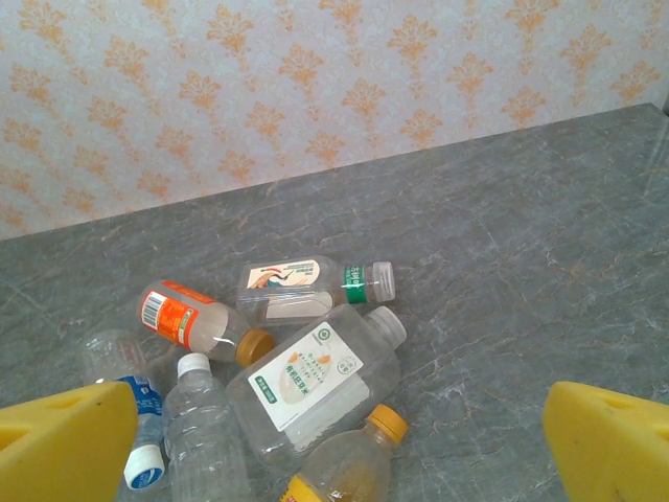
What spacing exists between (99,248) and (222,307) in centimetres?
33.0

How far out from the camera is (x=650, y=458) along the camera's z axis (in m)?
0.064

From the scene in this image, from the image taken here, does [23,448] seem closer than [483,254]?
Yes

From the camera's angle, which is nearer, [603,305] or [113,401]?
[113,401]

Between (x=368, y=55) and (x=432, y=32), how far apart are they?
82 mm

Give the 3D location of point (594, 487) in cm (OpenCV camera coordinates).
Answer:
(4.9, 4.6, 7.7)

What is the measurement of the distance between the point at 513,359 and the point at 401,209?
0.772ft

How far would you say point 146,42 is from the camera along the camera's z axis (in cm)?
50.2

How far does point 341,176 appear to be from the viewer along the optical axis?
0.612 m

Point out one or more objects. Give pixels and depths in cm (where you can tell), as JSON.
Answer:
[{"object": "ribbed clear bottle", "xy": [204, 433]}, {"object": "orange-capped bottle", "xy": [344, 472], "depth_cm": 28.8}, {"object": "white label", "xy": [315, 382], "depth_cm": 34.3}, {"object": "red-labelled bottle", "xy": [193, 319], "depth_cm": 41.2}]

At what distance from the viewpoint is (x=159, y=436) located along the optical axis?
361 mm

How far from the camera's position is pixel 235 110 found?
0.568 meters

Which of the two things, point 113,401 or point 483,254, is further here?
point 483,254

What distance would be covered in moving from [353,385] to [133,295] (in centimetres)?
35.7

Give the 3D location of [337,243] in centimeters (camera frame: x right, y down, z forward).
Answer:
(-0.2, -0.6, 51.9)

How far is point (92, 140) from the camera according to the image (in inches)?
23.58

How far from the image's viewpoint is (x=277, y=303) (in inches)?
16.47

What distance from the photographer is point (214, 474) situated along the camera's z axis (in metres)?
0.313
